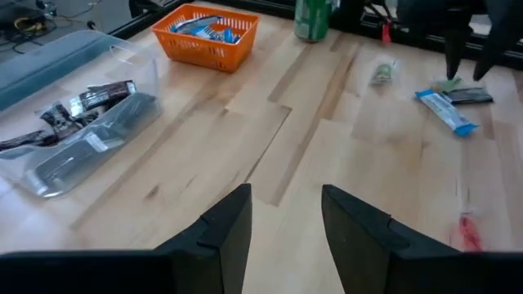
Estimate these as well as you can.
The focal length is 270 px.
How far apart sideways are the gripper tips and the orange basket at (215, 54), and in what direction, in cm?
left: 8.7
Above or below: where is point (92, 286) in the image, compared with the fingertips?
Below
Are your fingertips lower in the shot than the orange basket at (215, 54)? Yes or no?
Yes
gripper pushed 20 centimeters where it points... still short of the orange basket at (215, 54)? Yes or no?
Yes
